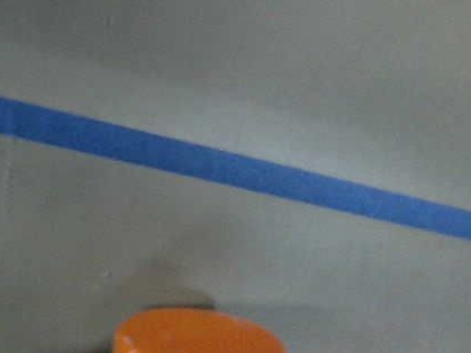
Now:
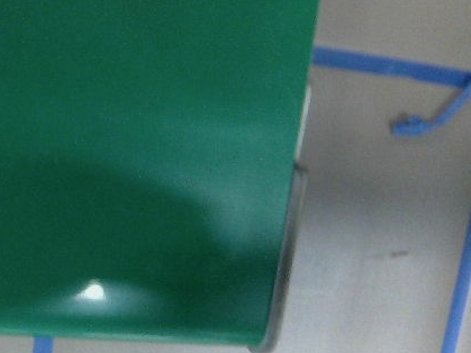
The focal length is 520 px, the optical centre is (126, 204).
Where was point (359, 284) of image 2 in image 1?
out of view
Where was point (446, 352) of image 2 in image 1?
out of view
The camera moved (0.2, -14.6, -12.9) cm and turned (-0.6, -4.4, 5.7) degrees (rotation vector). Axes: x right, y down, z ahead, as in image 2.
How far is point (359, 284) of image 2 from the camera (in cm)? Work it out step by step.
In image 1: out of view, so can't triangulate
Depth: about 29.3 cm
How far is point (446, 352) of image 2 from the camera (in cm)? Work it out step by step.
In image 1: out of view, so can't triangulate
Depth: about 31.0 cm
